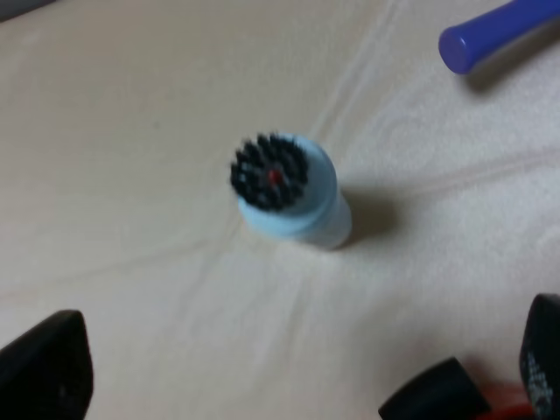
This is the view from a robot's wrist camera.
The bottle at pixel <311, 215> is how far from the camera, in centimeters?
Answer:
Maybe 19.3 cm.
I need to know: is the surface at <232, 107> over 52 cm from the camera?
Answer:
nope
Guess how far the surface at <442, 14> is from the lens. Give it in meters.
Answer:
0.321 m or so.
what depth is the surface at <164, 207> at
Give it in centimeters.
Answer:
I'd estimate 32.8 cm.
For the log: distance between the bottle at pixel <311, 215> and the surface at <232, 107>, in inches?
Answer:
6.2 in
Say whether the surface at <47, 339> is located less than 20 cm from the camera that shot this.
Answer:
yep
